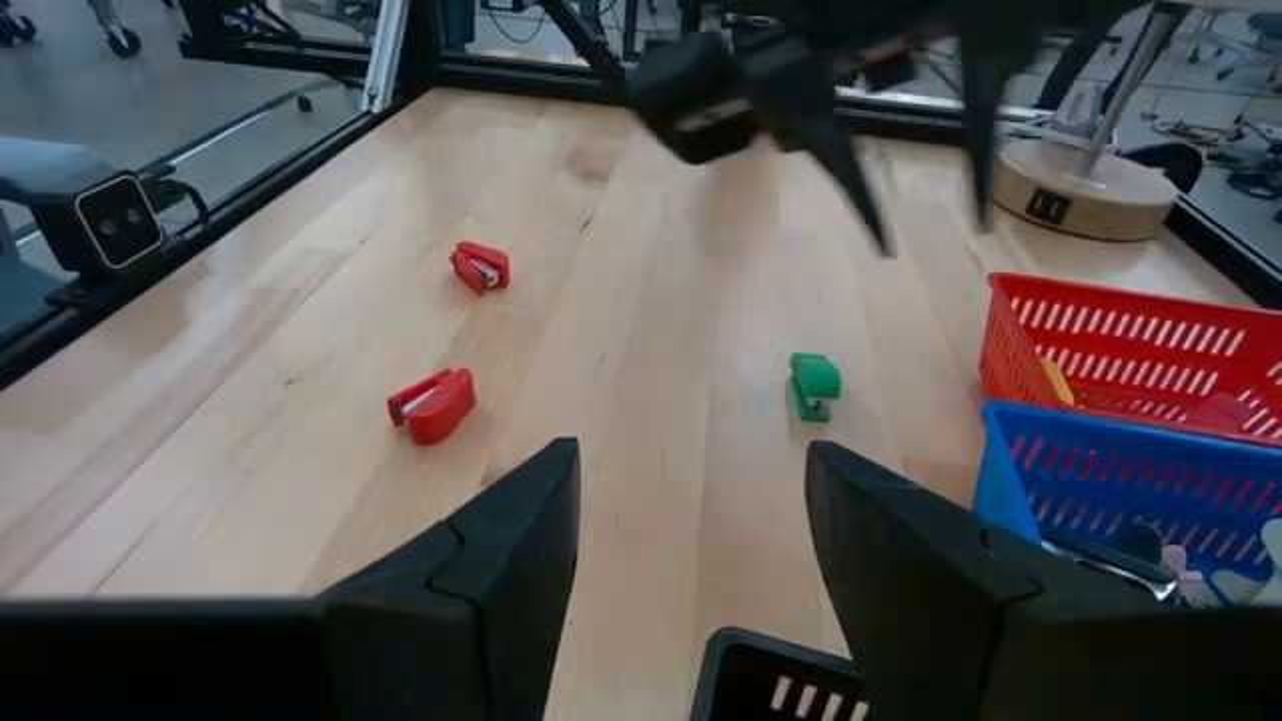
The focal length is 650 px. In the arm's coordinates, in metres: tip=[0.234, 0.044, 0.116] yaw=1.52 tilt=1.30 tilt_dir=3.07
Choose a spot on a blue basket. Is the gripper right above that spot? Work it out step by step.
Blue basket: at (1084, 473)
Going straight down, the gripper lands: below the picture
Error right in the picture ≈ 0.175 m
Error up in the picture ≈ 0.102 m
Picture right, in the arm's axes = (cos(yaw), sin(yaw)) = (cos(1.52), sin(1.52)) = (0.051, 0.999)
Picture up, in the arm's axes = (-sin(yaw), cos(yaw)) = (-0.999, 0.051)
Move = error right × picture right + error up × picture up = 0.175 × (0.051, 0.999) + 0.102 × (-0.999, 0.051) = (-0.093, 0.180) m
New position = tip + move = (0.234, 0.044) + (-0.093, 0.180) = (0.141, 0.224) m
Distance to move = √((-0.093)² + 0.180²) = 0.203 m
Lined up (within 0.02 m)? 0.203 ≥ 0.02, so no
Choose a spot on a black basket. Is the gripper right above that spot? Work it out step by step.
Black basket: at (768, 679)
Going straight down, the gripper lands: below the picture
Error right in the picture ≈ 0.030 m
Error up in the picture ≈ 0.010 m
Picture right, in the arm's axes = (cos(yaw), sin(yaw)) = (cos(1.52), sin(1.52)) = (0.051, 0.999)
Picture up, in the arm's axes = (-sin(yaw), cos(yaw)) = (-0.999, 0.051)
Move = error right × picture right + error up × picture up = 0.030 × (0.051, 0.999) + 0.010 × (-0.999, 0.051) = (-0.008, 0.030) m
New position = tip + move = (0.234, 0.044) + (-0.008, 0.030) = (0.226, 0.074) m
Distance to move = √((-0.008)² + 0.030²) = 0.031 m
Lined up (within 0.02 m)? 0.031 ≥ 0.02, so no
